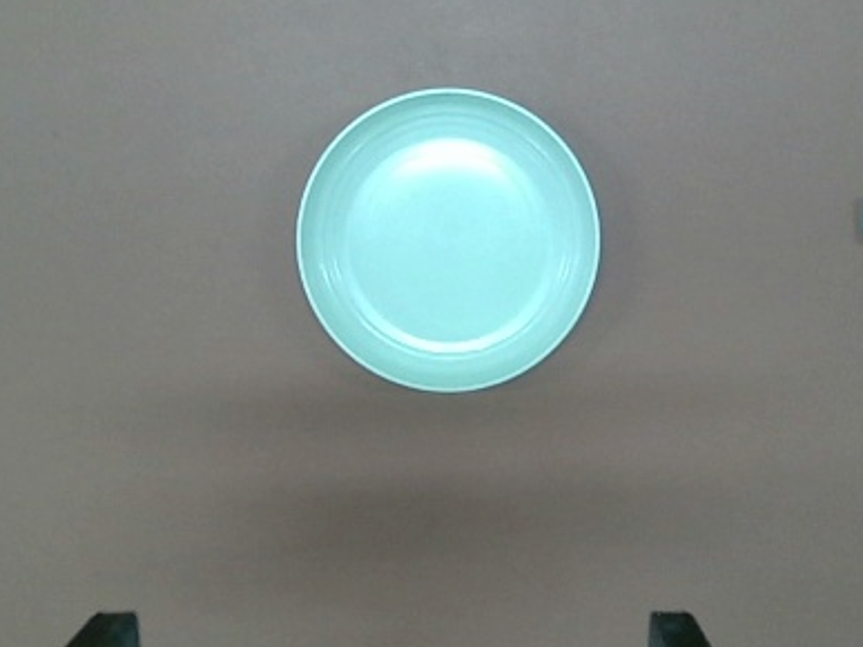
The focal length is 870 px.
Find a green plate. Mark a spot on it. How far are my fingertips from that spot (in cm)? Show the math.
Where the fingertips would meet: at (396, 631), depth: about 16.4 cm
Green plate: at (447, 237), depth: about 57.9 cm
Ahead = object depth - fingertip depth = 57.9 - 16.4 = 41.5 cm
Right of the fingertips: about 0.8 cm
Down from the fingertips: about -10.7 cm
Straight-line distance = sqrt(ahead^2 + right^2 + down^2) = sqrt(41.5^2 + 0.8^2 + (-10.7)^2) = 42.9 cm
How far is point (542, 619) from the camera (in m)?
0.621
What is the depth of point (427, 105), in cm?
55.6
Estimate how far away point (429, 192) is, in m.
0.575
